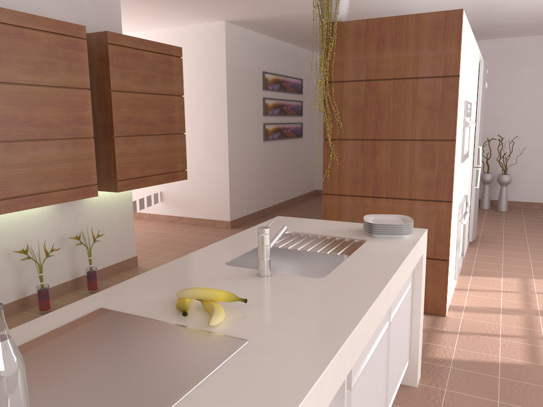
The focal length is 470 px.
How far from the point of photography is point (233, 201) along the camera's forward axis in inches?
235

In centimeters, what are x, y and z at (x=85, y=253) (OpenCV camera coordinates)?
(-153, 41, 387)

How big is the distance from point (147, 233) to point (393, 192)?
344 cm

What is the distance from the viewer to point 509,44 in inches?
270

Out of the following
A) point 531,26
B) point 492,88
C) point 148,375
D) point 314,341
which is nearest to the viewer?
point 148,375

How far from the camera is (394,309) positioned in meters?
1.88

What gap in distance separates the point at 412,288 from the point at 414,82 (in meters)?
1.46

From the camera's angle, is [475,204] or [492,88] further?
[492,88]

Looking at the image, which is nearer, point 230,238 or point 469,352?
point 230,238

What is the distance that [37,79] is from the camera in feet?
9.72

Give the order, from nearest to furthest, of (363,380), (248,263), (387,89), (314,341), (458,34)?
1. (314,341)
2. (363,380)
3. (248,263)
4. (458,34)
5. (387,89)

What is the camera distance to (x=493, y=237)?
536 centimetres

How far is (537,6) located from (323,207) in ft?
11.5

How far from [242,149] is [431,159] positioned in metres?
3.33

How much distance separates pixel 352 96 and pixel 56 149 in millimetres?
2030

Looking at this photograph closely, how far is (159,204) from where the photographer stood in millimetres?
6382

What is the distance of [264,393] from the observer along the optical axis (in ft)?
3.06

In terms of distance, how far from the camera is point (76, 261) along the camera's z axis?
3.80 meters

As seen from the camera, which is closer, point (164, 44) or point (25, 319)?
point (25, 319)

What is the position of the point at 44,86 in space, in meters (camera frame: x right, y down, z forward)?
(-1.46, -0.76, 3.04)

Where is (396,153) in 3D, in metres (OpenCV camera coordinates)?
(0.85, -0.34, 3.19)

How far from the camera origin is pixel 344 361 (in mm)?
1151

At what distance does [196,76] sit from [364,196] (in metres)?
3.29
